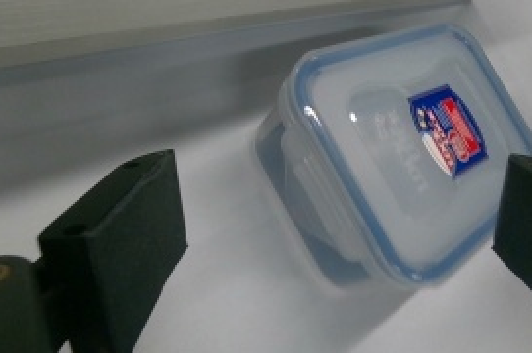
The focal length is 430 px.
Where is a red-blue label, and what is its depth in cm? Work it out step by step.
Pixel: (442, 120)
Endpoints: (429, 91), (468, 170)
Span in pixels = sqrt((468 - 429)^2 + (170 - 91)^2) = 88 px
Real span: about 3.6 cm
Depth = focal length * real span / span in pixels = 430 * 3.6 / 88 = 17.6 cm
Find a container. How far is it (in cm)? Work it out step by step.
Pixel: (391, 134)
Endpoints: (335, 48), (461, 261)
Span in pixels = sqrt((461 - 335)^2 + (261 - 48)^2) = 247 px
Real span: about 9.0 cm
Depth = focal length * real span / span in pixels = 430 * 9.0 / 247 = 15.7 cm
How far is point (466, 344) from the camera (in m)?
0.208
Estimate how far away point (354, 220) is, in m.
0.138
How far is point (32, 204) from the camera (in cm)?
13.4
